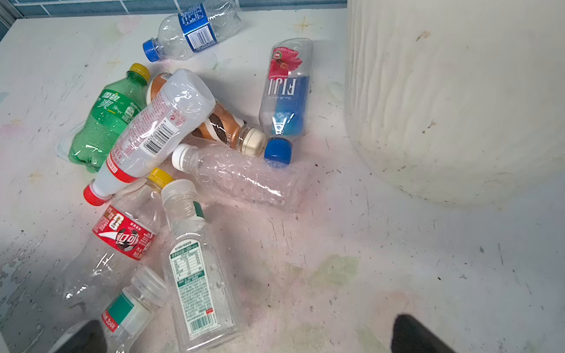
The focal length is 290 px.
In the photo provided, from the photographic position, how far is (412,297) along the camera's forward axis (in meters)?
0.298

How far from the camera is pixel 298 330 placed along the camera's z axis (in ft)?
0.961

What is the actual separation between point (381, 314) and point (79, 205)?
38.9 centimetres

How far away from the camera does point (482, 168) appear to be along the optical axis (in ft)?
0.835

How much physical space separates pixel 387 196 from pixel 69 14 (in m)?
0.739

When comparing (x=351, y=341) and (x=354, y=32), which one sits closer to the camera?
(x=354, y=32)

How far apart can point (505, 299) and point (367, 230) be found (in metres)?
0.124

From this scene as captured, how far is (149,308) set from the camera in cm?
27.5

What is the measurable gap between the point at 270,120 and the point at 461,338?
10.44 inches

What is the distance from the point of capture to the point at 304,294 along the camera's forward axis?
30.5cm

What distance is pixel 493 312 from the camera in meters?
0.289

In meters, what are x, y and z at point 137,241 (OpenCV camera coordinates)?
(-0.157, 0.066, 0.299)

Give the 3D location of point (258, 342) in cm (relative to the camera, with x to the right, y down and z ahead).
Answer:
(-2.6, 15.2, 29.1)

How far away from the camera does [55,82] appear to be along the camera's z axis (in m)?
0.477

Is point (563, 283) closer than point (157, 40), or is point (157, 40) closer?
point (563, 283)

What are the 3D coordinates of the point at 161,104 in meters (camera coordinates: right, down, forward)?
(-0.133, -0.073, 0.300)

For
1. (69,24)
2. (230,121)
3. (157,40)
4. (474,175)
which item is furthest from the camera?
(69,24)

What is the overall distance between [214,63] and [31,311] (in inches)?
15.65

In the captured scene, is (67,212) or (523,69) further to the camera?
(67,212)

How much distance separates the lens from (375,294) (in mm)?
301

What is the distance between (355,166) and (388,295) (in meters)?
0.133

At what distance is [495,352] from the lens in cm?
27.7

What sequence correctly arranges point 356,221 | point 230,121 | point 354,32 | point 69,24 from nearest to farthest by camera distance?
point 354,32 → point 356,221 → point 230,121 → point 69,24
